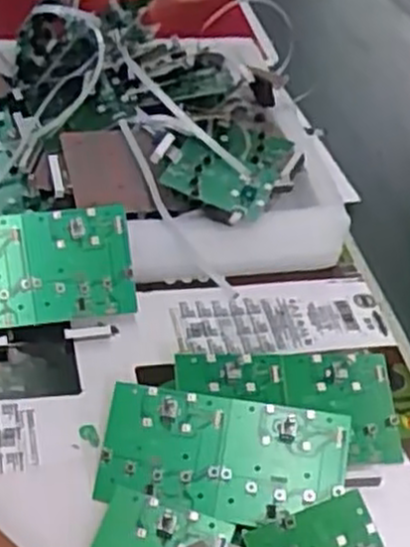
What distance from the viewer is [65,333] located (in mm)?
546

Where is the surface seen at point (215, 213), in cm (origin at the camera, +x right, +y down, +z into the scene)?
(0.7, -4.2, 59.7)

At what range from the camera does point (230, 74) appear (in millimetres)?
711

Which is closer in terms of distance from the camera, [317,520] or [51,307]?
[317,520]

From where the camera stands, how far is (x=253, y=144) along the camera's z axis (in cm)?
67.4

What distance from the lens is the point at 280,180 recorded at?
0.651 m

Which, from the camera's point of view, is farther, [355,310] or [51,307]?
[355,310]

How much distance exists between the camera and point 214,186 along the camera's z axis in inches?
24.26

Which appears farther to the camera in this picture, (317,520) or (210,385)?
(210,385)

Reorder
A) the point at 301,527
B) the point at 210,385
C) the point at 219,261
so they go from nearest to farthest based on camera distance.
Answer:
the point at 301,527, the point at 210,385, the point at 219,261

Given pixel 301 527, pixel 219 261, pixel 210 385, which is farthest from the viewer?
pixel 219 261

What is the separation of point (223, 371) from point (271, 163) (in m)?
0.224

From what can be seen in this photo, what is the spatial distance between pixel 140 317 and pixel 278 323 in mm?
106

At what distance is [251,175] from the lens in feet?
2.039

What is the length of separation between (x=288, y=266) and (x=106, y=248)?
151mm

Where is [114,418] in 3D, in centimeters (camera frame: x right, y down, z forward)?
(-5.7, 9.2, 48.0)

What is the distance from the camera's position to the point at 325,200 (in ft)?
2.101

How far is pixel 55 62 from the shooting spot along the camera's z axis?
0.707 meters

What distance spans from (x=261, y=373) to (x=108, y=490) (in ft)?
0.437

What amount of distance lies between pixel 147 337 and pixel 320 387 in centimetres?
13.1

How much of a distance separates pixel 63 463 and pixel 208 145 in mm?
294

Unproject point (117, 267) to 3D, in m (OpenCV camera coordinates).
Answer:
(-0.064, -0.003, 0.567)

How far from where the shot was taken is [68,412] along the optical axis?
0.501 meters
